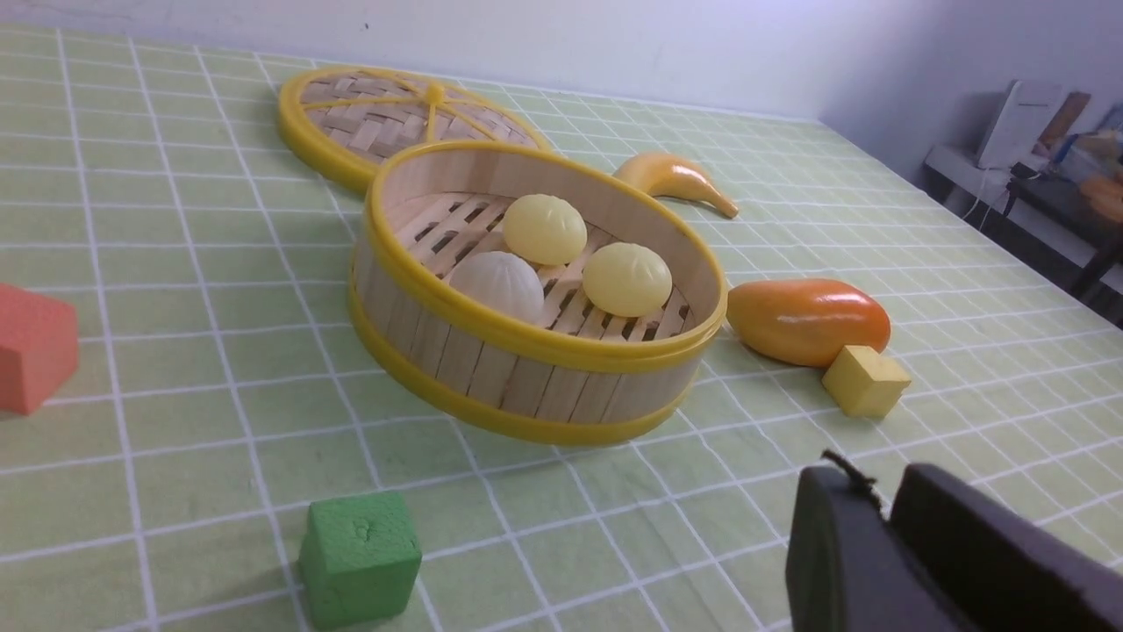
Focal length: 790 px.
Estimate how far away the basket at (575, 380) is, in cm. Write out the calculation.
Real size ~ 19.0 cm
Edges: (362, 231), (700, 361)
Size in the image = sqrt((700 - 362)**2 + (361 - 231)**2) = 362 px
Distance = focal length * real size / size in the image = 790 * 19.0 / 362 = 41.5 cm
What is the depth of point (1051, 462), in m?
0.57
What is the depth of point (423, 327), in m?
0.39
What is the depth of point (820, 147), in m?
1.09
